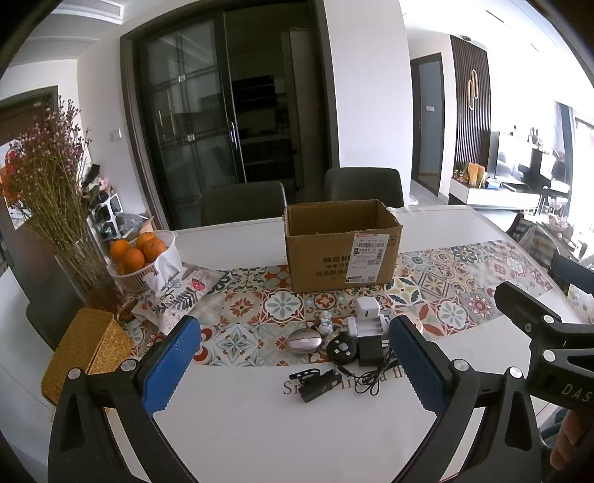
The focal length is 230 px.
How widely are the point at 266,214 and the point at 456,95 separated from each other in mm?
2818

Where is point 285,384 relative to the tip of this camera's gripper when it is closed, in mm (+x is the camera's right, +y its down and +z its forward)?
(-15, 186, 207)

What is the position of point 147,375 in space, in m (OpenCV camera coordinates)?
(-0.054, 0.045, 0.062)

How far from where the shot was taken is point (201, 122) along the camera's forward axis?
1.417m

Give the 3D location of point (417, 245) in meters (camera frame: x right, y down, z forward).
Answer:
(0.373, -0.022, 0.624)

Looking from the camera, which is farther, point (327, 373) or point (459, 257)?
point (459, 257)

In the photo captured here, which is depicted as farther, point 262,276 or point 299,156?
point 299,156

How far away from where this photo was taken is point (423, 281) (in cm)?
49.9

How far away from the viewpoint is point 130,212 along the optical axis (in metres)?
1.651

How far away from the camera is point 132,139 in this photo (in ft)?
4.281

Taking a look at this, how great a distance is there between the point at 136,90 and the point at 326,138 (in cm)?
161.5

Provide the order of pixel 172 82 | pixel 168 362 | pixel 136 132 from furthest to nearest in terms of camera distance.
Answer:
pixel 136 132 → pixel 172 82 → pixel 168 362

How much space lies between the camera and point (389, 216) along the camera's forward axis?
472 mm

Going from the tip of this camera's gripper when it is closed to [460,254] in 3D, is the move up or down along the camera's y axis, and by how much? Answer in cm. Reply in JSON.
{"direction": "up", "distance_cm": 2.9}

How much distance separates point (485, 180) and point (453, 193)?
1.615 ft

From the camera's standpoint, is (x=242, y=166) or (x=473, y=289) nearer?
(x=473, y=289)

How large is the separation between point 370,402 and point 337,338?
0.435 ft

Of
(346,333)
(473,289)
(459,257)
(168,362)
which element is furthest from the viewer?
(459,257)

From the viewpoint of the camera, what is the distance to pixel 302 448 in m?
0.242

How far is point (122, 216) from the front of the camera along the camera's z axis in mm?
1546

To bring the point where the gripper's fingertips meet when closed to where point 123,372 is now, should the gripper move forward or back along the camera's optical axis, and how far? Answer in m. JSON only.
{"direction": "back", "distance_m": 0.071}

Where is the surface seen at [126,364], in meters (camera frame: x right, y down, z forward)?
(-0.066, 0.044, 0.063)

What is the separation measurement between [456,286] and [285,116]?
1.656 metres

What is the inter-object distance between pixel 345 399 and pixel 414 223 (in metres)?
0.649

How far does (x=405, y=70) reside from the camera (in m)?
1.116

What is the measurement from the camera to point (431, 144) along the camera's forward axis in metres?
3.071

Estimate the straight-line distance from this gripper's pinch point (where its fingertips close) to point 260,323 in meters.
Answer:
0.350
